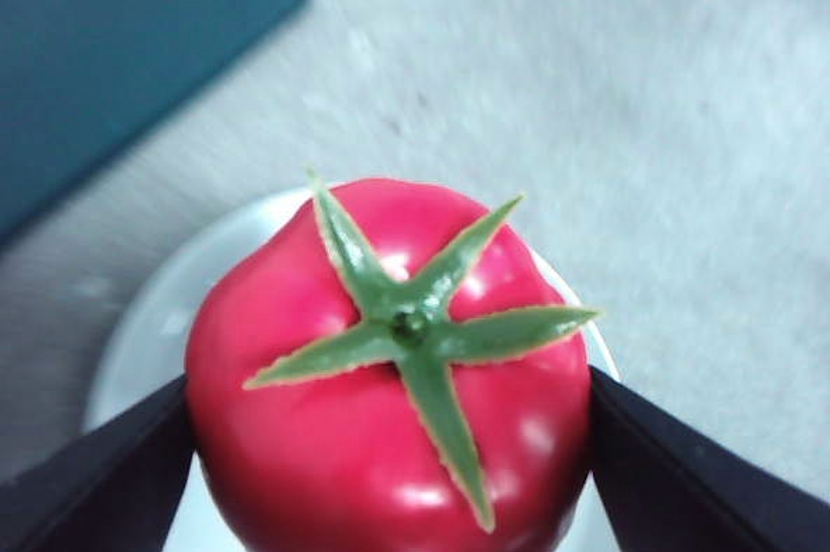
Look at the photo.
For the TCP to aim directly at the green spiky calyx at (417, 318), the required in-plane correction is 0.3 cm right and 1.7 cm up.
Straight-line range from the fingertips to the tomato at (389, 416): 1.7 cm.
